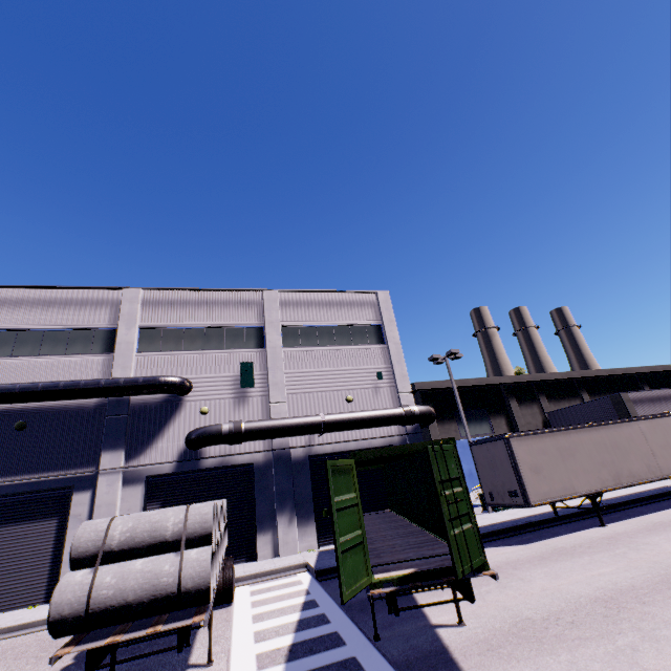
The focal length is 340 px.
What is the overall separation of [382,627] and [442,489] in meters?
4.79

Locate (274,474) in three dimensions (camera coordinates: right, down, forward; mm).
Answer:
(-3188, 7220, 17438)

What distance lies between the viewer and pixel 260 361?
788 inches

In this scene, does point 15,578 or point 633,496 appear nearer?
point 15,578

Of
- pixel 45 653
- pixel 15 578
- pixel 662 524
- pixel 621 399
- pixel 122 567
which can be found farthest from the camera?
pixel 621 399

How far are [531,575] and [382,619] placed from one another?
4.67m

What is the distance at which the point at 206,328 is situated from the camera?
20.2m

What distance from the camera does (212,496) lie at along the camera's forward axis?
16.8 m

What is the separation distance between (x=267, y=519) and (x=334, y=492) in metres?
13.5

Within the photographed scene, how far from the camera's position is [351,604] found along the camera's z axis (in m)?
9.41

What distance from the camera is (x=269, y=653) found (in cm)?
728

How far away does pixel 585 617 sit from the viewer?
6.81 meters

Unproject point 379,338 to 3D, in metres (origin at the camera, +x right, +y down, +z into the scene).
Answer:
(2.97, 0.18, 22.89)

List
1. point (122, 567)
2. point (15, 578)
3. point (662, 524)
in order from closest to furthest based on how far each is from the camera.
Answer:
point (122, 567)
point (662, 524)
point (15, 578)

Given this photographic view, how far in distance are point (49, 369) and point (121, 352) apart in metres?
3.26

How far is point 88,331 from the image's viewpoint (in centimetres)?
1844

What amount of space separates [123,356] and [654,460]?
2674 cm

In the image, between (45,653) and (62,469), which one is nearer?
(45,653)

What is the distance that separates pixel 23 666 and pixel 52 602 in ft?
21.7

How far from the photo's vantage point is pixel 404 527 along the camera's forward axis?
404 inches

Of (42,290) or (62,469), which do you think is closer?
(62,469)

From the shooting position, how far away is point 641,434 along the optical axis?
1602cm

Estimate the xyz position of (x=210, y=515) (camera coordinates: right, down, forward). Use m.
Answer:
(-2.44, 3.51, 6.55)
